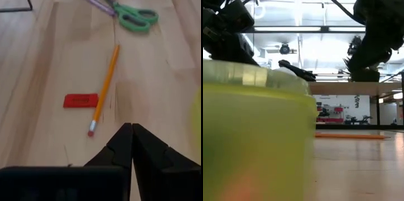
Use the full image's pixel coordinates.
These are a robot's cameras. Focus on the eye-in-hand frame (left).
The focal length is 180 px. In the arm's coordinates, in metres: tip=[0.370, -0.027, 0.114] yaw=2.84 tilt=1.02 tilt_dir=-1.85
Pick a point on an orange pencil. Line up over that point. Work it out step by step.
Orange pencil: at (105, 87)
Going straight down, the gripper lands at: (132, 186)
Offset right in the image ≈ -0.034 m
Offset up in the image ≈ 0.142 m
Image right, in the arm's axes = (cos(yaw), sin(yaw)) = (cos(2.84), sin(2.84)) = (-0.955, 0.297)
Image up, in the arm's axes = (-sin(yaw), cos(yaw)) = (-0.297, -0.955)
Move = offset right × image right + offset up × image up = -0.034 × (-0.955, 0.297) + 0.142 × (-0.297, -0.955) = (-0.010, -0.146) m
Goal = tip + move = (0.370, -0.027) + (-0.010, -0.146) = (0.360, -0.173) m
Length of the move = √((-0.010)² + (-0.146)²) = 0.146 m
Already lined up (within 0.02 m)? 0.146 ≥ 0.02, so no
